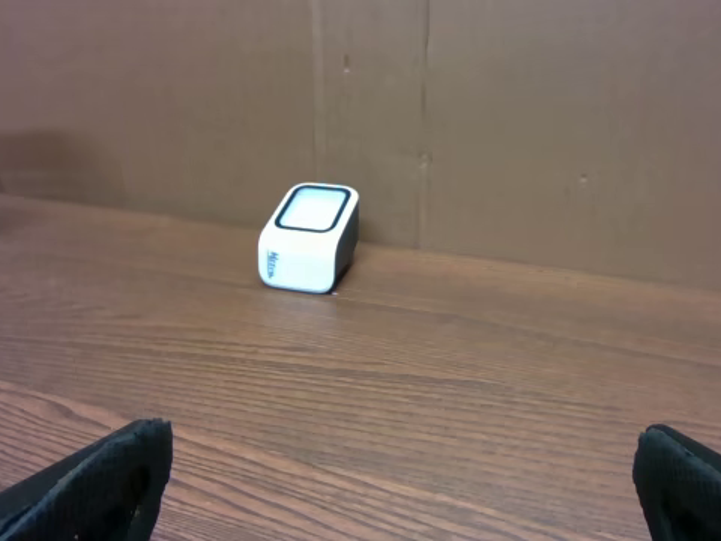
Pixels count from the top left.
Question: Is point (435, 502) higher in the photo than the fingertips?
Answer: no

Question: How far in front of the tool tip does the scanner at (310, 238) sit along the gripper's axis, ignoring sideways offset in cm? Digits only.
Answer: 41.1

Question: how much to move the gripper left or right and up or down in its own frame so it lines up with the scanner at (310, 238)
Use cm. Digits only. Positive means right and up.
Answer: [-10.3, -11.4]

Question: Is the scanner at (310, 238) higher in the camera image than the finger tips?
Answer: yes

